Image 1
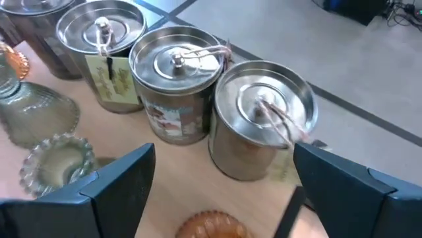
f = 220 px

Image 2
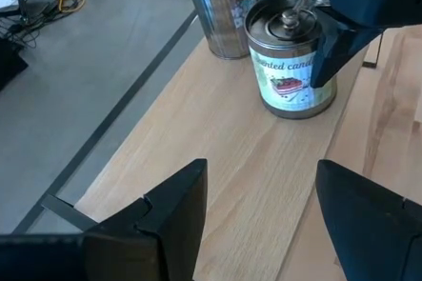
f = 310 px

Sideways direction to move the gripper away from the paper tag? left
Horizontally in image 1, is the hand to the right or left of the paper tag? right
